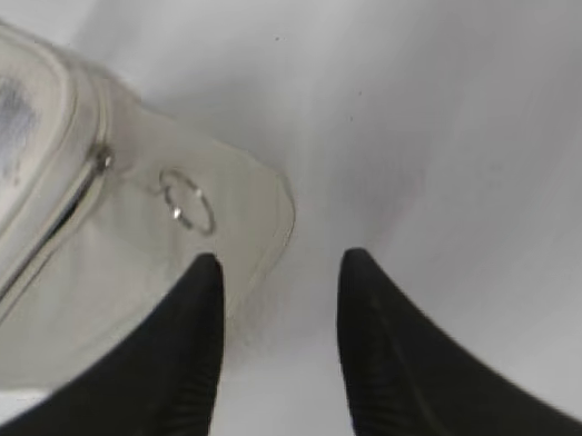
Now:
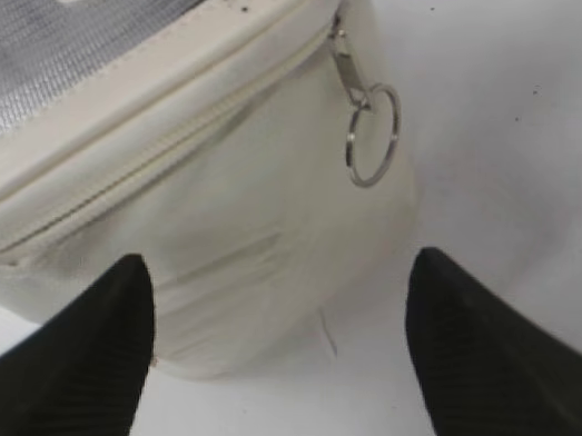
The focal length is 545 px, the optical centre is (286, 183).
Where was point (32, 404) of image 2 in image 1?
on the gripper
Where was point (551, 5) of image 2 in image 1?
[335, 85]
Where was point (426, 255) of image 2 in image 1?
on the gripper
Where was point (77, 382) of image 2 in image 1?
on the gripper
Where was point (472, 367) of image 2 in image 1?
on the gripper
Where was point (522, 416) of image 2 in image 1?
on the gripper
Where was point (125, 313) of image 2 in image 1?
on the gripper
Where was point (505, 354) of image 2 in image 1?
on the gripper
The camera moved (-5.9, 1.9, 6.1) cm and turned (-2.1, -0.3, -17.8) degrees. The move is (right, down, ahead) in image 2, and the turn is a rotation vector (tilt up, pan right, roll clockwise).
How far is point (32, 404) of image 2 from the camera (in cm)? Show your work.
Same point in image 1: it moves with the camera, so can't triangulate
Depth: about 6.8 cm
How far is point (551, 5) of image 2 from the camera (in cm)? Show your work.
Same point in image 1: (335, 85)
Lens distortion: small
With the camera's turn undone = (335, 85) rotated by (2.1, 0.3, 17.8) degrees = (369, 85)
Shift in x = 369 - 551 = -182 px
Pixels from centre = 369 - 286 = 83 px
Depth = (focal length * move right - pixels from centre * move ahead) / shift = (545 * (-5.9) - 83 * 6.1) / (-182) = (-3215.5 - 506.3) / (-182) = -3721.8 / (-182) = 20.4 cm
